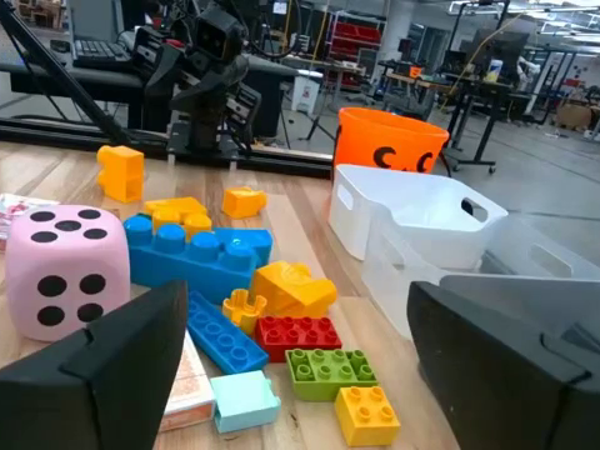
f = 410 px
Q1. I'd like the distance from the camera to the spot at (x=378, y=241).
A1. 43.7 centimetres

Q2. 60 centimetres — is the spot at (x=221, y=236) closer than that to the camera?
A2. Yep

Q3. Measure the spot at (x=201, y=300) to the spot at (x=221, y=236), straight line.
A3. 8.0 centimetres

